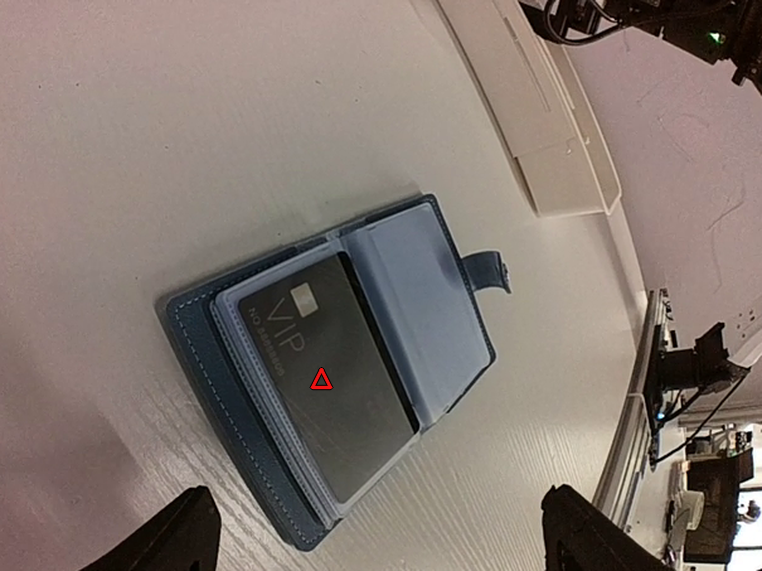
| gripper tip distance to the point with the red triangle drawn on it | 0.07 meters |
